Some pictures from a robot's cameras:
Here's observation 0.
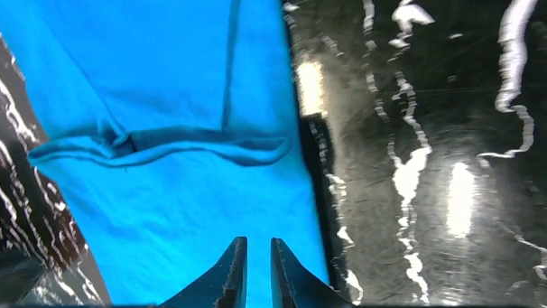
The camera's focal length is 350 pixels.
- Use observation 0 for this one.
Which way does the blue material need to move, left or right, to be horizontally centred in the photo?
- Right.
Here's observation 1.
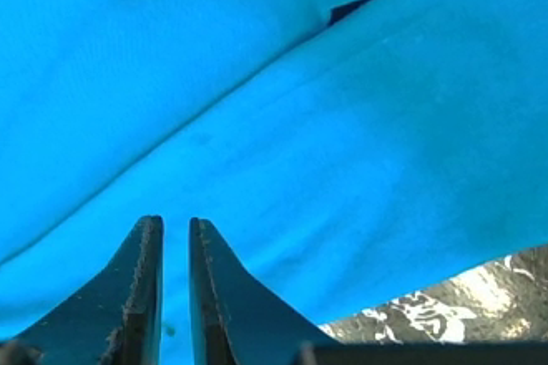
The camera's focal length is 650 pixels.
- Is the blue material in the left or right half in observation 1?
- Left.
